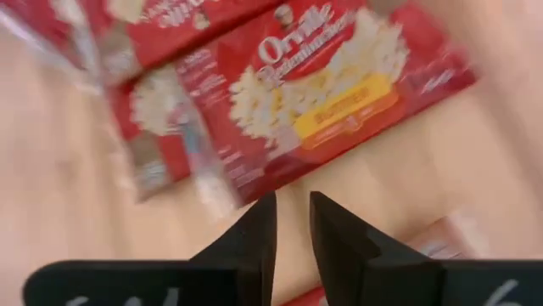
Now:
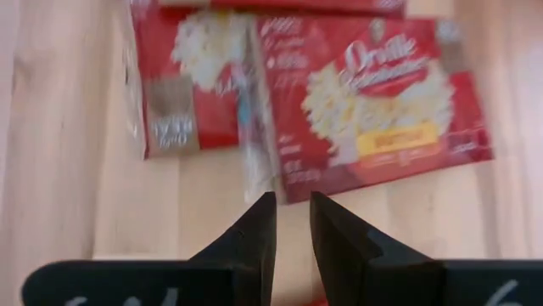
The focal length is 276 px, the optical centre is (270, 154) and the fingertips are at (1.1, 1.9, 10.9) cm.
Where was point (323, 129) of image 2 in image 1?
[256, 129]
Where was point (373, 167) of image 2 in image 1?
[319, 144]
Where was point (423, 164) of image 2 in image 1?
[384, 119]
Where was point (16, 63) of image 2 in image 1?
[58, 167]
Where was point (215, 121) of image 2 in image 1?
[178, 157]
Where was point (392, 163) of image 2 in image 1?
[340, 133]
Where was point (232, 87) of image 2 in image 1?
[182, 126]
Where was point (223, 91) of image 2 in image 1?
[176, 131]
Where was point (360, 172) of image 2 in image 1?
[306, 155]
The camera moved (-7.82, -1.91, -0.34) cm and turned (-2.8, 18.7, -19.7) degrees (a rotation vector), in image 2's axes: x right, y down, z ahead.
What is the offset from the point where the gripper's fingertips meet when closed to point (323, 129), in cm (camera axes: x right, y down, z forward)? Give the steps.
In image 1: (256, 129)
Lens distortion: small
With the camera's turn undone = (256, 129) rotated by (2.8, -18.7, 19.7) degrees = (175, 94)
Disparity in x = 175 − 323 = -148 px
Pixels from centre = 175 − 270 = -95 px
Depth = (focal length × move right − pixels from centre × move ahead) / disparity = (276 × (-7.82) − (-95) × (-0.34)) / (-148) = (-2158.32 − 32.3) / (-148) = -2190.62 / (-148) = 14.8 cm
Right of the camera = (x − centre x) × depth / focal length = (323 − 270) × 14.8 / 276 = 2.8 cm
Down from the camera = (y − centre y) × depth / focal length = (129 − 154) × 14.8 / 276 = -1.3 cm
Offset = (right, down, depth) − fingertips = (2.8, -1.3, 14.8) − (1.1, 1.9, 10.9) = (1.7, -3.2, 3.9) cm
Is that point where the fingertips would close? no
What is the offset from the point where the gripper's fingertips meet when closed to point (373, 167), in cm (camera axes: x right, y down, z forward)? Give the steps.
In image 1: (319, 144)
Lens distortion: small
With the camera's turn undone = (319, 144) rotated by (2.8, -18.7, 19.7) degrees = (233, 132)
Disparity in x = 233 − 373 = -140 px
Pixels from centre = 233 − 270 = -37 px
Depth = (focal length × move right − pixels from centre × move ahead) / disparity = (276 × (-7.82) − (-37) × (-0.34)) / (-140) = (-2158.32 − 12.58) / (-140) = -2170.9 / (-140) = 15.5 cm
Right of the camera = (x − centre x) × depth / focal length = (373 − 270) × 15.5 / 276 = 5.8 cm
Down from the camera = (y − centre y) × depth / focal length = (167 − 154) × 15.5 / 276 = 0.7 cm
Offset = (right, down, depth) − fingertips = (5.8, 0.7, 15.5) − (1.1, 1.9, 10.9) = (4.7, -1.2, 4.6) cm
Is that point where the fingertips would close? no
